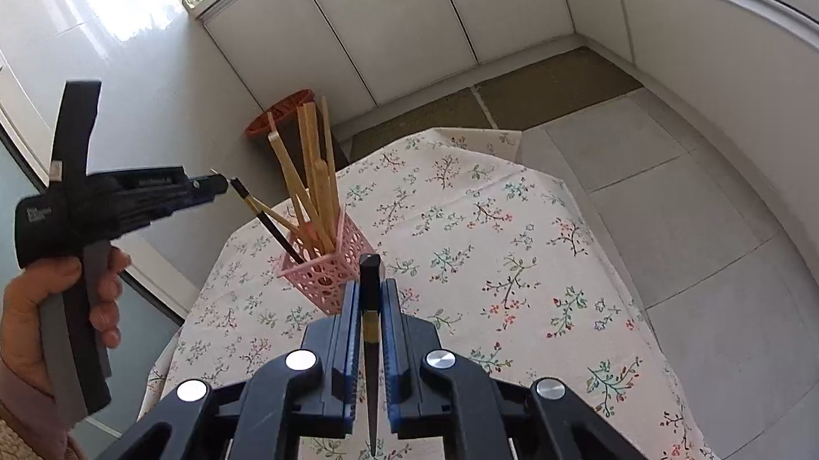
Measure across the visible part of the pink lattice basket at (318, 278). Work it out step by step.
Actual span ≈ 9.1 cm
Opposite edges: (303, 294), (356, 226)
Span in the image = √((356 − 303)² + (294 − 226)²) = 86 px
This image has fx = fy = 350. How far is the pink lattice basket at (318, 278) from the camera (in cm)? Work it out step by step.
Depth = focal length × actual span / span in the image = 350 × 9.1 / 86 = 37.0 cm
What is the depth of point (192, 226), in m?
0.81
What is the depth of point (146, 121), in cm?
75.1
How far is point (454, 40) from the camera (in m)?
1.09
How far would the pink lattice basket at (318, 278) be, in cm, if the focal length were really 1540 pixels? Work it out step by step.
Depth = focal length × actual span / span in the image = 1540 × 9.1 / 86 = 163.0 cm
